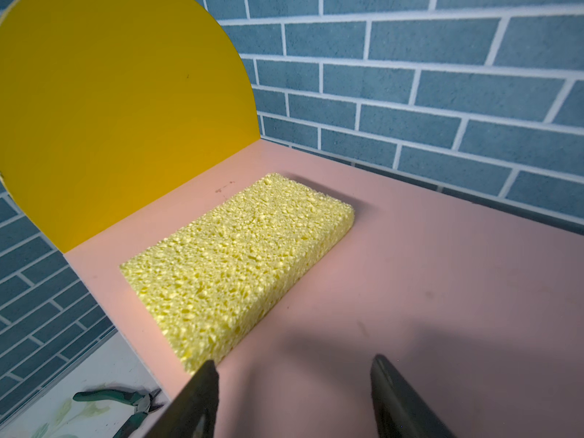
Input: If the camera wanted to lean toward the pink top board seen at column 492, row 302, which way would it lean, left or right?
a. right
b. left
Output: a.
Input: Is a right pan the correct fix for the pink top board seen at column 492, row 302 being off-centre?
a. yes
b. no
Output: a.
